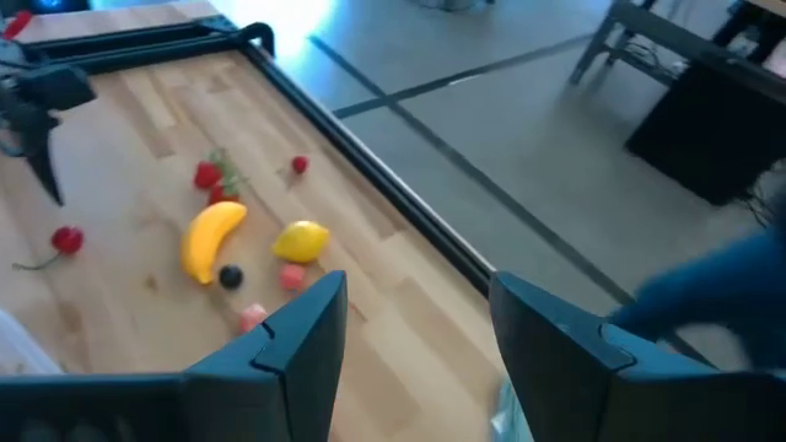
Turning the photo 90 degrees so its left edge becomes the bottom, would the red cherry near (66, 237) be above or below the gripper?

below

If the banana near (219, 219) and the red cherry near (66, 237) were both pushed rightward across the camera's view, which of the red cherry near (66, 237) or the banana would be in the lead?

the banana

When laying out callouts, which side of the banana, right or left, is nearer the gripper?

right

